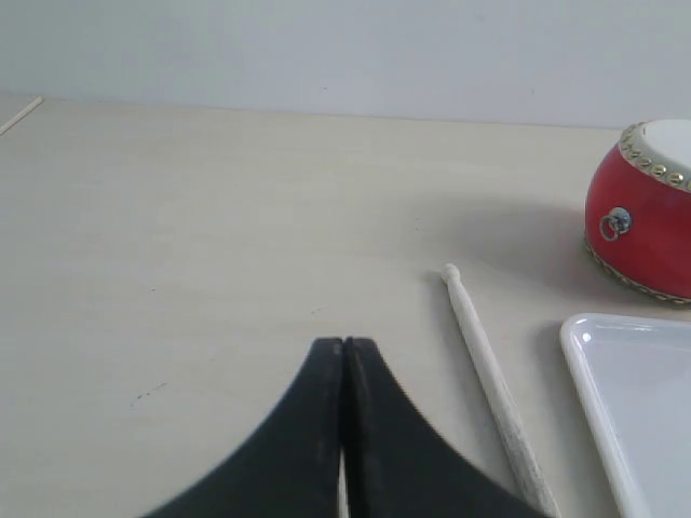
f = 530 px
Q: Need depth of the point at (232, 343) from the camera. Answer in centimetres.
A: about 36cm
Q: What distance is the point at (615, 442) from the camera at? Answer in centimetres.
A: about 31cm
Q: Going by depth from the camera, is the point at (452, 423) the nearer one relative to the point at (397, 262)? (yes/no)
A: yes
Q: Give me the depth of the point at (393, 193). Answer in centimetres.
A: about 54cm
